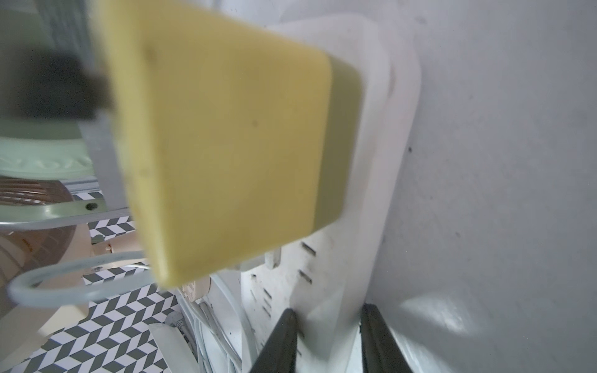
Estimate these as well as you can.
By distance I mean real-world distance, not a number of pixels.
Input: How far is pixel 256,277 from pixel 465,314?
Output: 9.8 centimeters
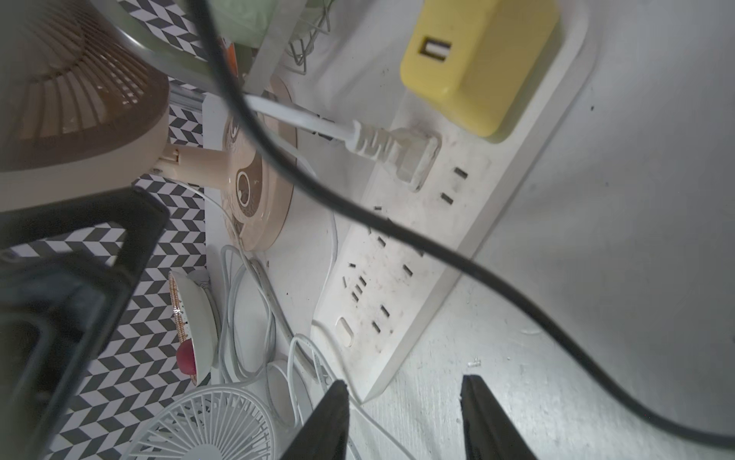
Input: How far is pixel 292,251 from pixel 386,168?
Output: 17.2 centimeters
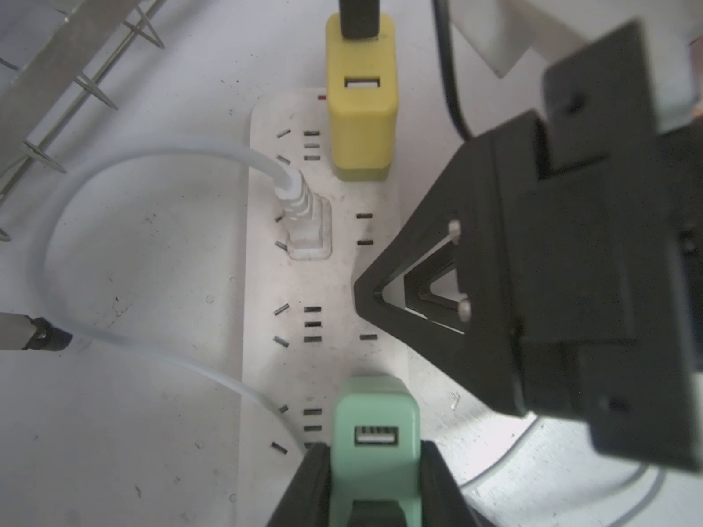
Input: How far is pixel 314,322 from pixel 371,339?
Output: 2.8 centimeters
